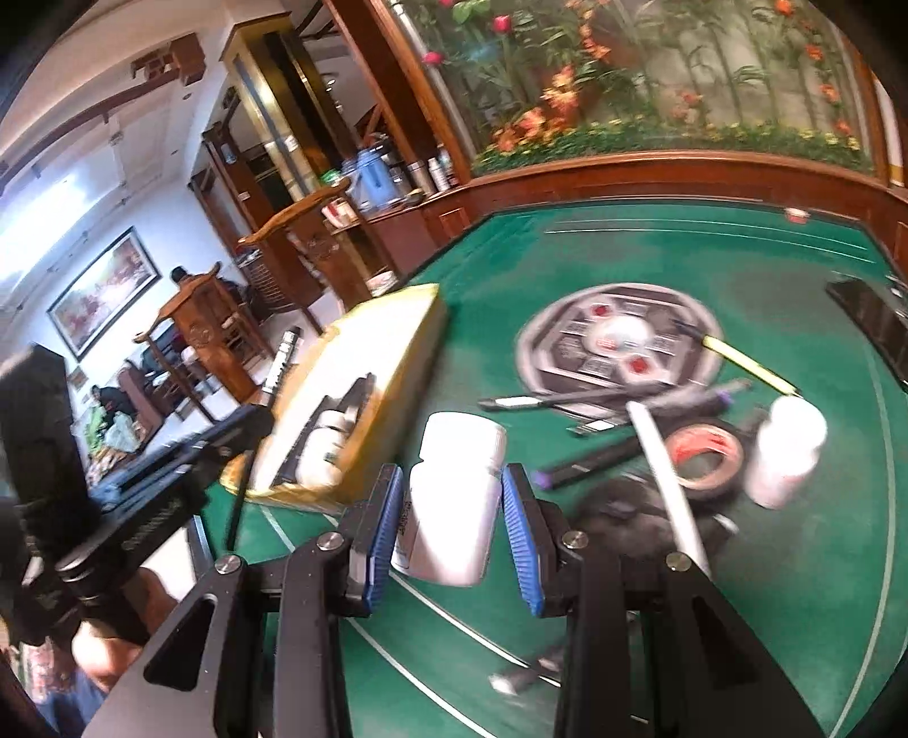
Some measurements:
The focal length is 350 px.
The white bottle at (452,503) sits 10.7 centimeters from the camera.
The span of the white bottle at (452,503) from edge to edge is 3.0 centimeters.
